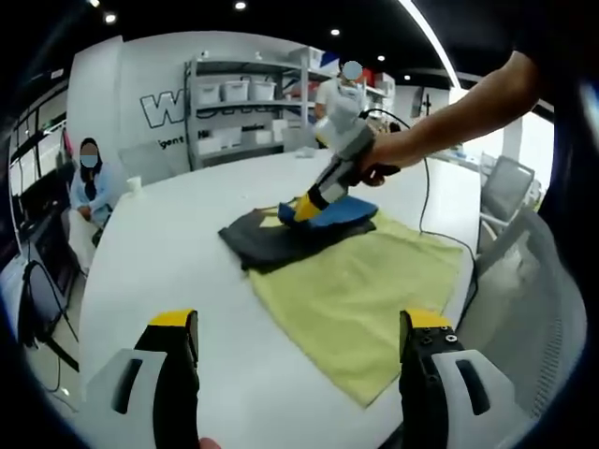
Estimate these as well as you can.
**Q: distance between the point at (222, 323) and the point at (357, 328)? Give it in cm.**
Roughly 16.5 centimetres.

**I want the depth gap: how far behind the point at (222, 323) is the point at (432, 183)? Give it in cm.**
Roughly 55.8 centimetres.

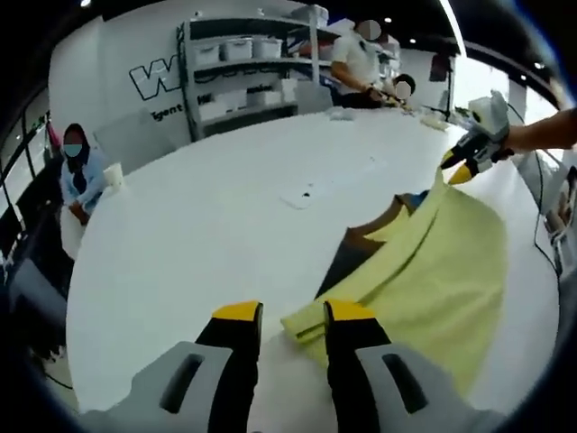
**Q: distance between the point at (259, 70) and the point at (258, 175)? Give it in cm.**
Roughly 256.4 centimetres.

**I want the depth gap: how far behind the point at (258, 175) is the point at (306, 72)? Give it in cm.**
Roughly 195.4 centimetres.

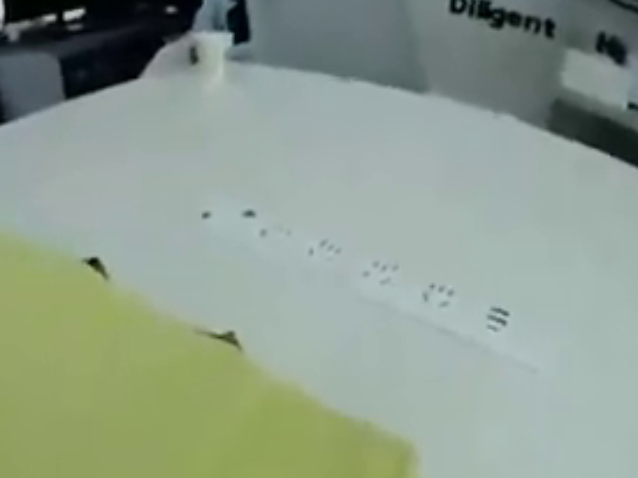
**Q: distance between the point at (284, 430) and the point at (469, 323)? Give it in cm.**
Roughly 14.9 centimetres.

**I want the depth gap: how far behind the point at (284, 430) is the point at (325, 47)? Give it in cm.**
Roughly 90.2 centimetres.

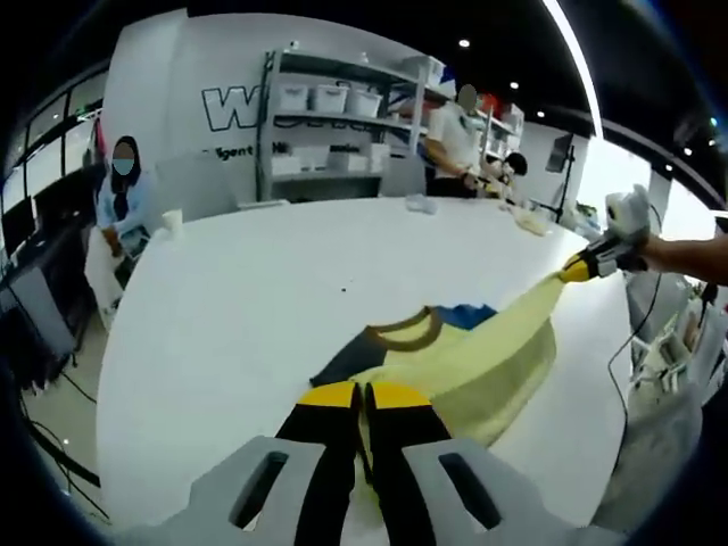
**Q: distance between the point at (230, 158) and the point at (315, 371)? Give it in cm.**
Roughly 240.1 centimetres.

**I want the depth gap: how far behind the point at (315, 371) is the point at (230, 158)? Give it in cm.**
Roughly 160.5 centimetres.

